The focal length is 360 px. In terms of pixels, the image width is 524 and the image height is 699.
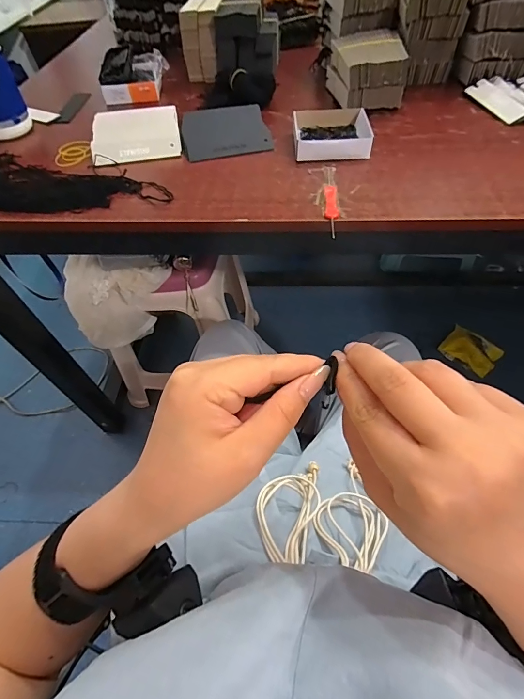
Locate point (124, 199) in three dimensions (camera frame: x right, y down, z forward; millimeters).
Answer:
(-180, -197, 475)

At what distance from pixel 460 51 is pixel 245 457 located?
79.9cm

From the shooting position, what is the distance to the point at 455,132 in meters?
0.544

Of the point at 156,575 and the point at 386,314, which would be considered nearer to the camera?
the point at 156,575

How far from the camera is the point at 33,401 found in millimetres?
1138

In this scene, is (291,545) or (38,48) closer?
(291,545)

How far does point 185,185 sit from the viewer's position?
488 millimetres

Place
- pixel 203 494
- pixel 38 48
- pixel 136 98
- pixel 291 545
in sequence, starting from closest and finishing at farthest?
pixel 203 494 < pixel 291 545 < pixel 136 98 < pixel 38 48

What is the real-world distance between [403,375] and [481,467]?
0.041 meters

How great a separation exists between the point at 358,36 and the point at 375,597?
793 millimetres

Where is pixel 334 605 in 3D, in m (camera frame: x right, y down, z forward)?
(0.036, 0.127, 0.180)

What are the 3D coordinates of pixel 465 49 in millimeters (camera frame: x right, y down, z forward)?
(341, -502, 607)

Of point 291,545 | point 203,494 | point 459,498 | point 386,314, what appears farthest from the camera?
point 386,314

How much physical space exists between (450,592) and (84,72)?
4.406 ft

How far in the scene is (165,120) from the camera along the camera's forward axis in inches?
22.42

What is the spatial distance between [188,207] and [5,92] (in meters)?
0.384

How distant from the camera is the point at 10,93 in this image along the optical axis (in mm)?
563

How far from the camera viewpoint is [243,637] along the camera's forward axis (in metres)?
0.158

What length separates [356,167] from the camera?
0.498 m

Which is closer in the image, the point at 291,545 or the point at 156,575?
the point at 156,575

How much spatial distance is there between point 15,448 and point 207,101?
1052 mm

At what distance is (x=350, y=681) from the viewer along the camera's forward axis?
0.492 ft

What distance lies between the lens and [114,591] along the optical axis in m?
0.207
